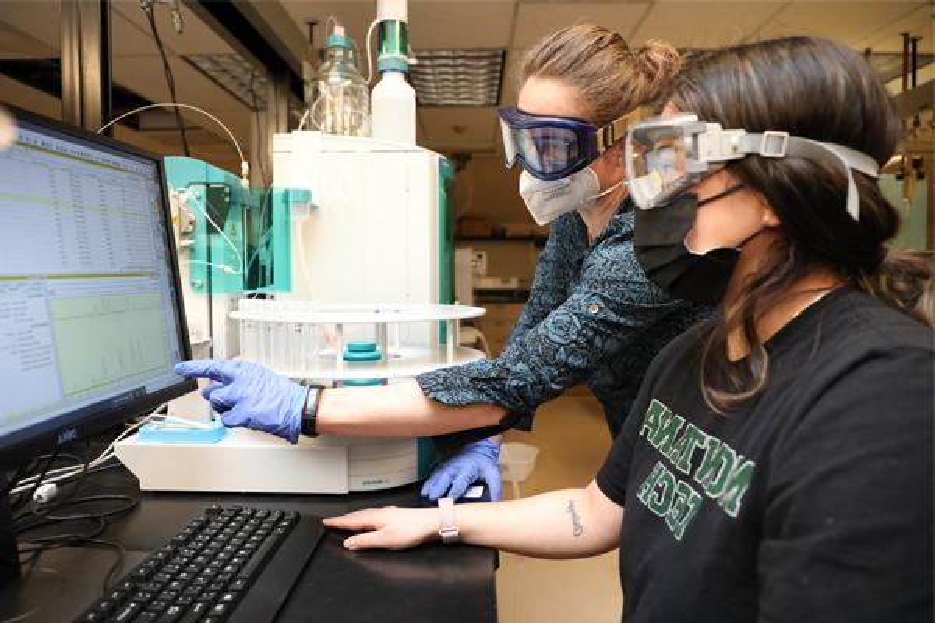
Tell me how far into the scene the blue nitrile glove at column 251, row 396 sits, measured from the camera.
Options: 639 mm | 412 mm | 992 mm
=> 992 mm
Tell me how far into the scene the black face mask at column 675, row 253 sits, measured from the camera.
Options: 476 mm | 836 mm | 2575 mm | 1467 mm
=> 836 mm
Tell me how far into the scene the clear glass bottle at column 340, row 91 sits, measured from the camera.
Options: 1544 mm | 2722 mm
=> 1544 mm
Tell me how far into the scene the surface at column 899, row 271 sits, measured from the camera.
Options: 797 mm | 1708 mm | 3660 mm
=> 797 mm
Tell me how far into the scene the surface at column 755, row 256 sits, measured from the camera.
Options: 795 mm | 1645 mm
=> 795 mm
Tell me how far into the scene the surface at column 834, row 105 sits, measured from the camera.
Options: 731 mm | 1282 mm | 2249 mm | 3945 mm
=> 731 mm
